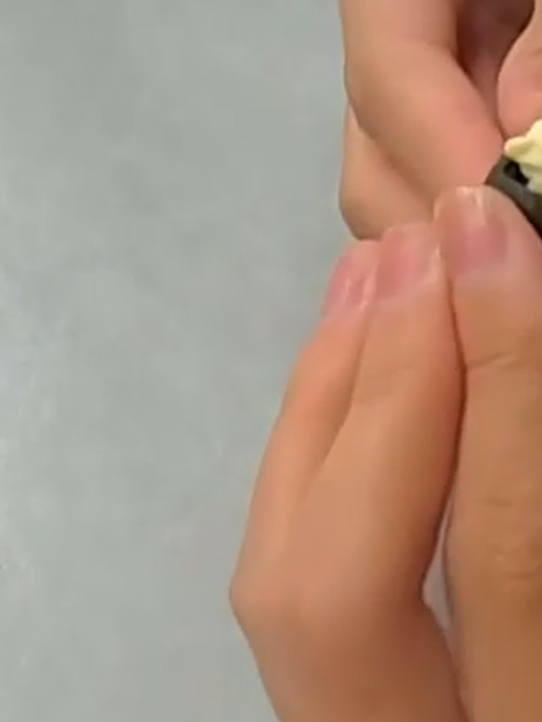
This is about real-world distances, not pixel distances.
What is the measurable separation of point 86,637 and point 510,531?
0.099 metres

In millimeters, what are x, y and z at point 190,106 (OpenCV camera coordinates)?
(-17, -52, 220)

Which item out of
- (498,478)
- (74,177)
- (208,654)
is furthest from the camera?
(74,177)

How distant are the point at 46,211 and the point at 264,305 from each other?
0.157 feet

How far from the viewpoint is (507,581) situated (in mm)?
111

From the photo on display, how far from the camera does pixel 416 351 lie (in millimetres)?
124

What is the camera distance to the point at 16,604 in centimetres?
18.7

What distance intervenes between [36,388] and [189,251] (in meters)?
0.040

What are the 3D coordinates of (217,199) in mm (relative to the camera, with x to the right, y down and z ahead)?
(-11, -32, 214)

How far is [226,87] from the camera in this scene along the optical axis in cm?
22.2

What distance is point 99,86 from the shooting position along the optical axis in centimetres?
21.9

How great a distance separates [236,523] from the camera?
196 millimetres

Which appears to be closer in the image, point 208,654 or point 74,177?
point 208,654

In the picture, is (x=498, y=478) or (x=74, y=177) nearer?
(x=498, y=478)

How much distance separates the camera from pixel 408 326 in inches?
4.95

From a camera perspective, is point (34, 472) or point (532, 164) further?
point (34, 472)

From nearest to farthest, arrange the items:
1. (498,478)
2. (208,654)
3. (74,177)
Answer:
1. (498,478)
2. (208,654)
3. (74,177)

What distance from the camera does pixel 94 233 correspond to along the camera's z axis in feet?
0.688

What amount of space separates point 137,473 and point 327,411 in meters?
0.071

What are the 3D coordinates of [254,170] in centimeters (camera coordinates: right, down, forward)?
(-0.4, -3.9, 21.7)

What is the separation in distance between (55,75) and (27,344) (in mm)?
59

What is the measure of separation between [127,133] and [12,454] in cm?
7.0

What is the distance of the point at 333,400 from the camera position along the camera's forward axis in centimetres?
13.6
